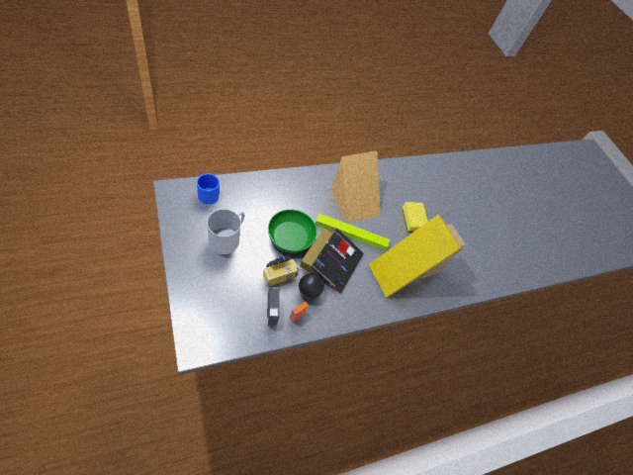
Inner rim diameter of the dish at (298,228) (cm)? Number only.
13.3
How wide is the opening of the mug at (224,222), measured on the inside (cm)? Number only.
8.2
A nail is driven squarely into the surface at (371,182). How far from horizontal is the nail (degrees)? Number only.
41
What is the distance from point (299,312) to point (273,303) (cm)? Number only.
6.6
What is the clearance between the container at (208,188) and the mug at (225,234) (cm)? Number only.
8.7
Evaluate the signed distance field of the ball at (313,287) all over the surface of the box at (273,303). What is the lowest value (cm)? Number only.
5.5
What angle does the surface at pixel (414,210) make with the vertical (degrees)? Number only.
90
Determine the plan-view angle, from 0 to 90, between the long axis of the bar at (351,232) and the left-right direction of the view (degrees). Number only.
17
